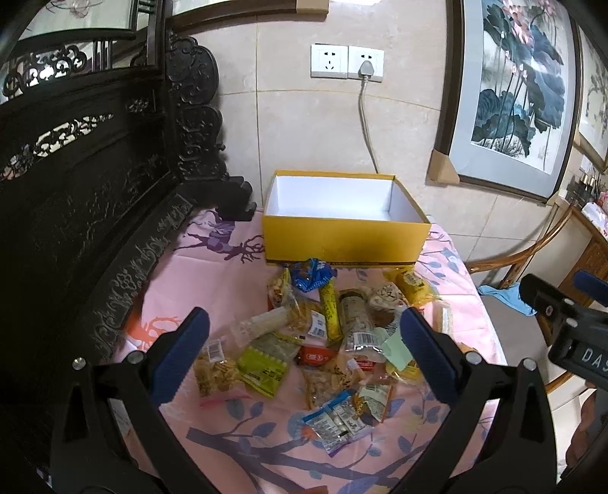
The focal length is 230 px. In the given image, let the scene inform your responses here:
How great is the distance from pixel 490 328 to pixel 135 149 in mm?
801

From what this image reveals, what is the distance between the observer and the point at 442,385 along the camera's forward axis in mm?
63

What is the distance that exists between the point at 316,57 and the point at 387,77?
6.85 inches

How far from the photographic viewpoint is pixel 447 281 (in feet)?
1.455

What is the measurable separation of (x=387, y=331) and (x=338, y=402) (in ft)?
0.413

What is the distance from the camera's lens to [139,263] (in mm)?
359

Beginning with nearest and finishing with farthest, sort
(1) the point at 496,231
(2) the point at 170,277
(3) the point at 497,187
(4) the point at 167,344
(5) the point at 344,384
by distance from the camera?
1. (4) the point at 167,344
2. (5) the point at 344,384
3. (2) the point at 170,277
4. (3) the point at 497,187
5. (1) the point at 496,231

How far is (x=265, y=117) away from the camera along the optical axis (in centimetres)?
51.6

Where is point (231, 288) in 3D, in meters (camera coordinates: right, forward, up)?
(-0.136, 0.427, -0.089)

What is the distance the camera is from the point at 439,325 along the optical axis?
0.344 m

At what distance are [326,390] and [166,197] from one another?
522mm

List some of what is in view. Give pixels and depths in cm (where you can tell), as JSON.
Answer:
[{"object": "dark carved wooden bench", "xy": [76, 213]}, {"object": "yellow box", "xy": [344, 243], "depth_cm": 43.6}, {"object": "cable", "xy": [365, 114]}, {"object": "pink flowered tablecloth", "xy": [224, 289], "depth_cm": 42.5}]

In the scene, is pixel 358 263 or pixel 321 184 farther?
pixel 321 184

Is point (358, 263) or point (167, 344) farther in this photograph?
point (358, 263)

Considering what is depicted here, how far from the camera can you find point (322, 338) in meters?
0.336

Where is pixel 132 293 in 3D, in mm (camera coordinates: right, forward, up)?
(-295, 320, -89)

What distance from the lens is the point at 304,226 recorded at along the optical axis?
0.414 meters

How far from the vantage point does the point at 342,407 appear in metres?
0.246
